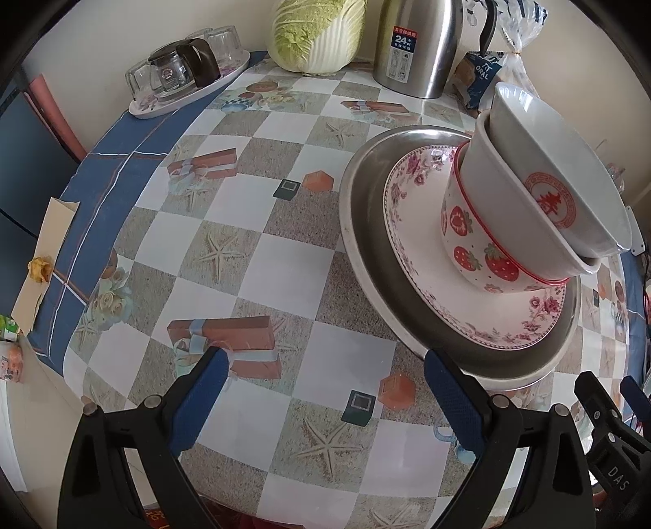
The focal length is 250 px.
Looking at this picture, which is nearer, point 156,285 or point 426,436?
point 426,436

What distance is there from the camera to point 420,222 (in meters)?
0.179

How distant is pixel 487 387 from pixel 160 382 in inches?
9.48

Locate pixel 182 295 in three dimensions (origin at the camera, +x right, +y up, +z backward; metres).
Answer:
(-0.125, -0.014, -0.193)

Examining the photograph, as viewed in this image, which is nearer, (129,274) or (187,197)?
(129,274)

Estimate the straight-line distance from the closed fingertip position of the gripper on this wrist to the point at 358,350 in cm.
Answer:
6.0

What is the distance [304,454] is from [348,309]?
0.120m

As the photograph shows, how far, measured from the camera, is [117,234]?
0.215 metres

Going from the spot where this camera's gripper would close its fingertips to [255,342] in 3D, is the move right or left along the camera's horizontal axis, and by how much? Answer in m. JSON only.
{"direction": "left", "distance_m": 0.053}

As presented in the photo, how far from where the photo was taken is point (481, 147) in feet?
0.287

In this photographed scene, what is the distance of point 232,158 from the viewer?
0.245 meters

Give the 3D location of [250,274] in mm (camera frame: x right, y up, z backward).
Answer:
(-62, 4, -201)

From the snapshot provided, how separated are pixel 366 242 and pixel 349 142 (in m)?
0.173

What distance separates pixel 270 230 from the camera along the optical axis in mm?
215

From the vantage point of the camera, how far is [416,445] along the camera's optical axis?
155mm

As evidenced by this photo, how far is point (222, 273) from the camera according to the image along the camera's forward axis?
0.659 ft

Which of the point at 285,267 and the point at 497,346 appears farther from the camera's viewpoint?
the point at 285,267

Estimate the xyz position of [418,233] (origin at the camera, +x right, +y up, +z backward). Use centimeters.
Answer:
(7.0, 3.4, -17.4)

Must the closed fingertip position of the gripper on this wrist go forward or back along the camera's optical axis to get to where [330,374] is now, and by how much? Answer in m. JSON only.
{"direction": "forward", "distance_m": 0.045}

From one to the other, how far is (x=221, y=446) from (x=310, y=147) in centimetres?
30.0

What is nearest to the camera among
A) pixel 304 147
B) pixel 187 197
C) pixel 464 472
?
pixel 464 472

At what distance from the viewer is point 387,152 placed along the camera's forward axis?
0.178 metres

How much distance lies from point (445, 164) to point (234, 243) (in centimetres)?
20.5

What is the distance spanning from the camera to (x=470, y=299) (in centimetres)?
15.6

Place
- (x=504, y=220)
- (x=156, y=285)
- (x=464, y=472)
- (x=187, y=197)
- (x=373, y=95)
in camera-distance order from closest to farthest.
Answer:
(x=504, y=220) → (x=464, y=472) → (x=156, y=285) → (x=187, y=197) → (x=373, y=95)

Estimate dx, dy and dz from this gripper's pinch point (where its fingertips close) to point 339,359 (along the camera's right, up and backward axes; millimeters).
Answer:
(11, -25, -48)

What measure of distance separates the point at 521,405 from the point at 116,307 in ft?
1.344
